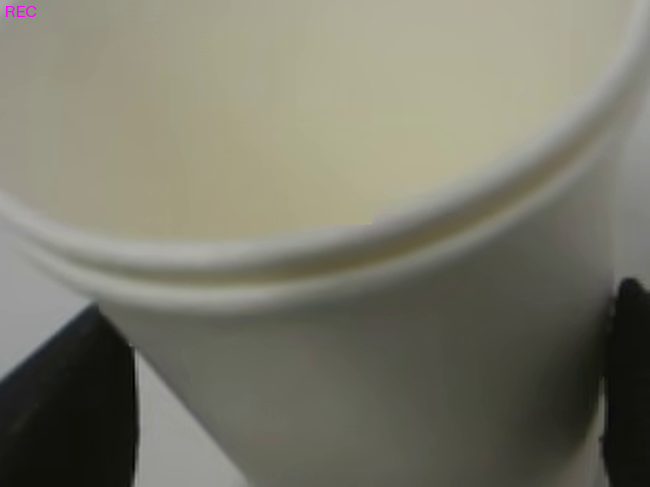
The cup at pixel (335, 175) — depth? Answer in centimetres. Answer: approximately 13.5 centimeters
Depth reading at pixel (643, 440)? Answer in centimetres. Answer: approximately 10.7 centimeters
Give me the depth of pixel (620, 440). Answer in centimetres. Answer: approximately 11.4 centimeters
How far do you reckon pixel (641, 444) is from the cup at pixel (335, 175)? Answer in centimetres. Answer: approximately 5.5 centimeters
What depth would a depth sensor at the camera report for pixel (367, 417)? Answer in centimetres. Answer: approximately 9.6 centimeters
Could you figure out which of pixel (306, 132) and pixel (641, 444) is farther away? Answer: pixel (306, 132)
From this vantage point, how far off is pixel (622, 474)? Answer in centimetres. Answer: approximately 11.4 centimeters
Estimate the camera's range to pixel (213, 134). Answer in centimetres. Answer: approximately 12.7 centimeters
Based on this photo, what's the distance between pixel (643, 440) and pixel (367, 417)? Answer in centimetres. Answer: approximately 3.4 centimeters
